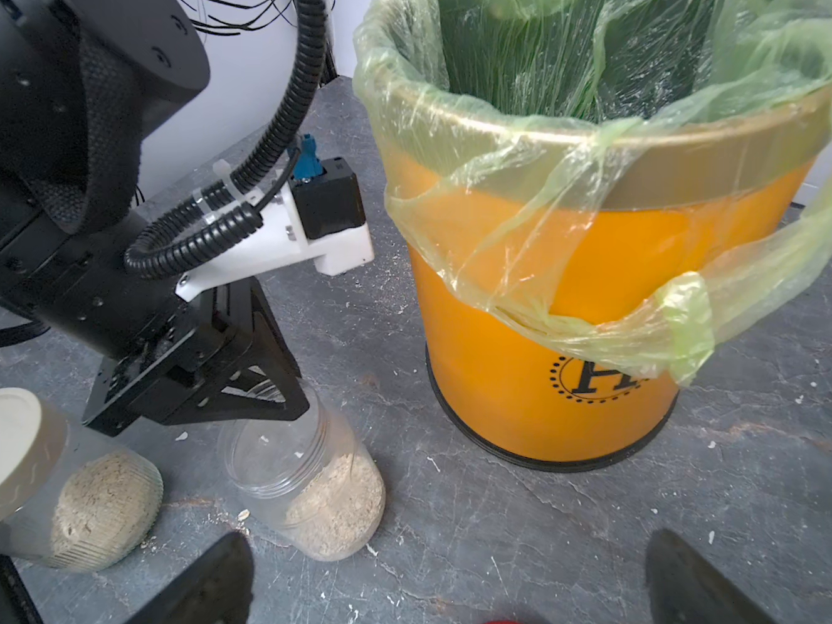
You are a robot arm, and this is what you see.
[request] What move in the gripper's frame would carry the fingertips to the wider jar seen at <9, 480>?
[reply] 25.1 cm to the left, 9.8 cm down and 10.7 cm forward.
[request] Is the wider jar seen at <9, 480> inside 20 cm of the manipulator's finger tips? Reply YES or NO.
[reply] NO.
